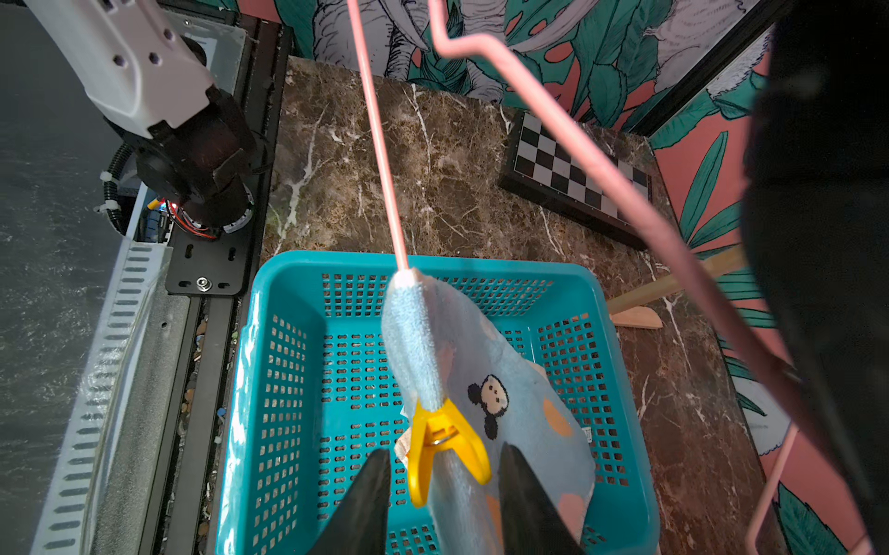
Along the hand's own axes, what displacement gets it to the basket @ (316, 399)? 13.0 centimeters to the left, then 15.4 centimeters down, then 17.5 centimeters forward
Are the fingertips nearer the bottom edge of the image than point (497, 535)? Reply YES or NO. NO
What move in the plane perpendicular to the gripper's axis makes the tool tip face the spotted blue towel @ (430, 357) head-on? 0.5 centimeters to the left, then 0.8 centimeters up
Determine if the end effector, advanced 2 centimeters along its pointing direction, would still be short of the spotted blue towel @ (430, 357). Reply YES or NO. YES
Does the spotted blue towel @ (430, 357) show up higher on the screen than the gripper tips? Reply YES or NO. YES
